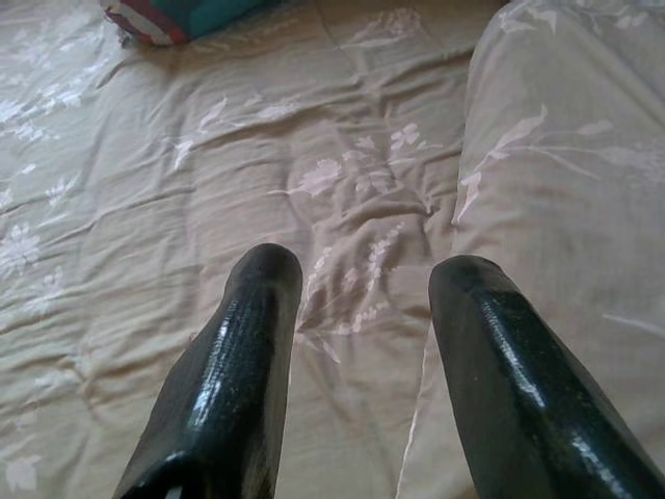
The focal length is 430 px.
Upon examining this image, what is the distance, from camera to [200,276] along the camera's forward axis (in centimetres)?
49.9

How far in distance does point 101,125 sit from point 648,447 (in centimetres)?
78.5

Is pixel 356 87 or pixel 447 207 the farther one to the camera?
pixel 356 87

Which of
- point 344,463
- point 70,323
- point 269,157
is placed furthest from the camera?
point 269,157

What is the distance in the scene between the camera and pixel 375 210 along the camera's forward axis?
0.505 meters

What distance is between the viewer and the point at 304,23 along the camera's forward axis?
2.388 ft

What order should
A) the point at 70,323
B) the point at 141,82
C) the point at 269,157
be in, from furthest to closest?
1. the point at 141,82
2. the point at 269,157
3. the point at 70,323

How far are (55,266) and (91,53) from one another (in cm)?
48.8

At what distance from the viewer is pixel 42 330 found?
49.2 cm

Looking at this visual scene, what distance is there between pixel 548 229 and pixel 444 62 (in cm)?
38.2

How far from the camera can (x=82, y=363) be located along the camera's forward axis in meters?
0.461

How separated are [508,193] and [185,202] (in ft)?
1.337

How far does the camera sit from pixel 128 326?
47.7 cm

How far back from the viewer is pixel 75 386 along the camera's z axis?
0.448m

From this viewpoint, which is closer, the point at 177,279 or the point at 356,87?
the point at 177,279

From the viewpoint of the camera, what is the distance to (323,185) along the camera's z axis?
545 mm

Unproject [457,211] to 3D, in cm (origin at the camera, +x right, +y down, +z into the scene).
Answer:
(12.7, -3.8, 42.1)

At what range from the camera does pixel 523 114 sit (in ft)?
1.376

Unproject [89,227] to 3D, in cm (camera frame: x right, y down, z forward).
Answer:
(-33.0, -3.0, 56.9)

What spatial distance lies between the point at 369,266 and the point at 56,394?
1.191ft

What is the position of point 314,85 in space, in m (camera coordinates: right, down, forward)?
(-0.027, -0.252, 0.642)

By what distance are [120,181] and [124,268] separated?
0.158m

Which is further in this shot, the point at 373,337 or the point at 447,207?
the point at 447,207
